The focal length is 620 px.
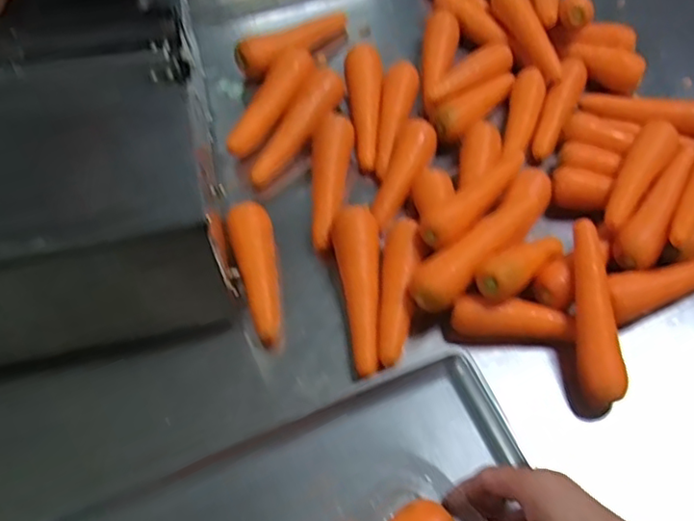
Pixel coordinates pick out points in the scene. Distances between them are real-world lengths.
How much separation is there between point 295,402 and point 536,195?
13.54 inches

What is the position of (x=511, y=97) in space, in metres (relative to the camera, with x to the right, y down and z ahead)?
(0.214, -0.209, 0.805)

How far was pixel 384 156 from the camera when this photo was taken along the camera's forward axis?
2.472 ft

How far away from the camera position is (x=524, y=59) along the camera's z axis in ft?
2.709

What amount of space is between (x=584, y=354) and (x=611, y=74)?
1.368 ft

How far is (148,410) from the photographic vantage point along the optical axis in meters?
0.611

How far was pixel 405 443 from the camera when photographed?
1.525 feet

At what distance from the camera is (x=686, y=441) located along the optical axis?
0.568 meters

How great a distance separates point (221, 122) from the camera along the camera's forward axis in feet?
2.804

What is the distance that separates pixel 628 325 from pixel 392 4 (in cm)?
60.2

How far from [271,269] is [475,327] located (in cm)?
22.2

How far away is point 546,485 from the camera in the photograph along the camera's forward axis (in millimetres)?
365

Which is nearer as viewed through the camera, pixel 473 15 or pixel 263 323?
pixel 263 323

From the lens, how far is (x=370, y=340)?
60.8 centimetres

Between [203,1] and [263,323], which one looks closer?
[263,323]

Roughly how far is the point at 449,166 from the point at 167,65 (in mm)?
331

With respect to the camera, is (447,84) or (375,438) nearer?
(375,438)

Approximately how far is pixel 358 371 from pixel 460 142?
12.53 inches

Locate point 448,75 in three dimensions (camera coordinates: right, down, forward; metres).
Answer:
(0.131, -0.234, 0.809)

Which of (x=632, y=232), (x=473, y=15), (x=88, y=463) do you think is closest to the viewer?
(x=88, y=463)

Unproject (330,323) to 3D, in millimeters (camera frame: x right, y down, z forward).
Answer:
(-16, 66, 649)

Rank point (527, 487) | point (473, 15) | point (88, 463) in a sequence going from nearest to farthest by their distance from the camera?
point (527, 487)
point (88, 463)
point (473, 15)

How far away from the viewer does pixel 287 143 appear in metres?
0.759
